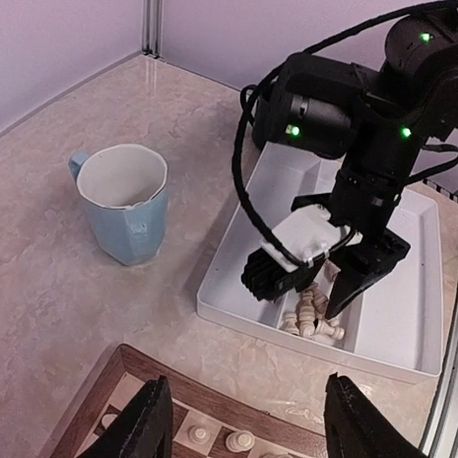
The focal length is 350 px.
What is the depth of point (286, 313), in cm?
35.2
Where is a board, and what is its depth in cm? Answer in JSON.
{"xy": [201, 406], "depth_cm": 26.5}
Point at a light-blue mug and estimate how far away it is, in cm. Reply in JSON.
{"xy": [120, 179], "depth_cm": 33.5}
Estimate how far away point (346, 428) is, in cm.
7.4
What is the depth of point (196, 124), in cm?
53.2
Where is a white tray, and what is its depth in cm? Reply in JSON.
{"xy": [394, 325], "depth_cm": 36.5}
